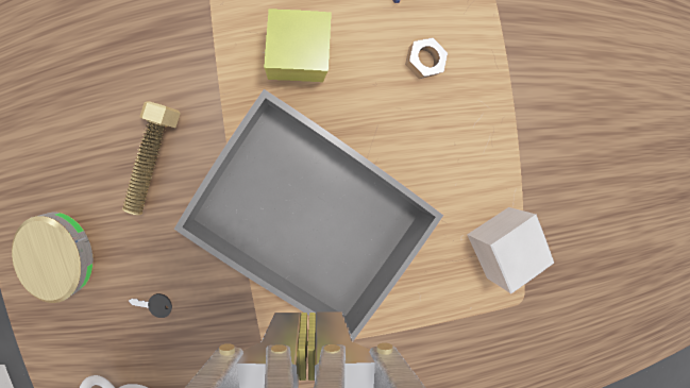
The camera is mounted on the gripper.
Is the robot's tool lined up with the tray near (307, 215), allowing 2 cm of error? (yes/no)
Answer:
yes
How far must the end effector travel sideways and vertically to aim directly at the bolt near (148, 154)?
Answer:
14.2 cm left; 6.4 cm up
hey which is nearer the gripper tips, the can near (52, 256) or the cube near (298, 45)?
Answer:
the cube
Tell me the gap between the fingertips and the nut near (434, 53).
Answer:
29.3 cm
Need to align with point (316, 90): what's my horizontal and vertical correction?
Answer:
0.2 cm right; 11.8 cm up
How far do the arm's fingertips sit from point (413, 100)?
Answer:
26.9 cm
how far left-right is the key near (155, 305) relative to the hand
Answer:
15.3 cm left
